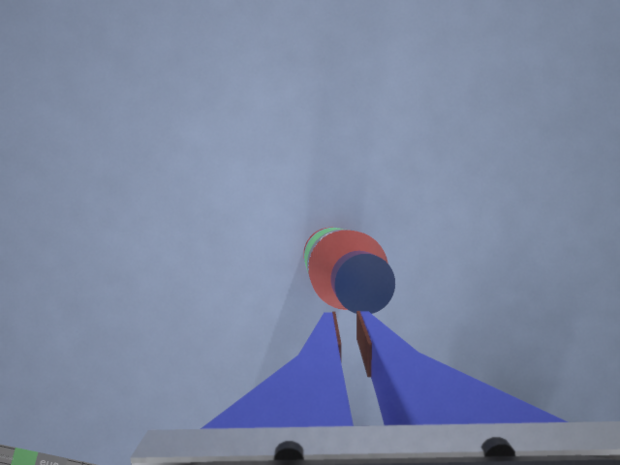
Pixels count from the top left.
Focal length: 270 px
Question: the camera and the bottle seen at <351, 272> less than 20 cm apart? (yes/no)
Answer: yes

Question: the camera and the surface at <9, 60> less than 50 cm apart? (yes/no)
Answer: yes

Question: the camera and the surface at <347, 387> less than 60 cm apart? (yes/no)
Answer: yes

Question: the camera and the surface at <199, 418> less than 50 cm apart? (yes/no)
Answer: yes

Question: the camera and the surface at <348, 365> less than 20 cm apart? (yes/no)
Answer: no

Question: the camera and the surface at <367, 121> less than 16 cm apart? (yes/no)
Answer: no

